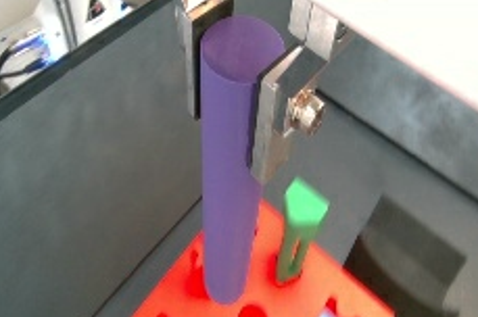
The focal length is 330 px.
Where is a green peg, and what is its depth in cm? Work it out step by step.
Position in the image: (305, 209)
Opposite edges: (275, 278), (311, 189)
Size in the image = sqrt((311 - 275)**2 + (278 - 189)**2) = 96 px
Actual size ~ 10.1 cm
Distance from the camera = focal length * actual size / size in the image = 330 * 10.1 / 96 = 34.7 cm
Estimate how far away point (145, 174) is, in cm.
45.8
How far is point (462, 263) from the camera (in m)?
0.428
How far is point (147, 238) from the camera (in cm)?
46.1
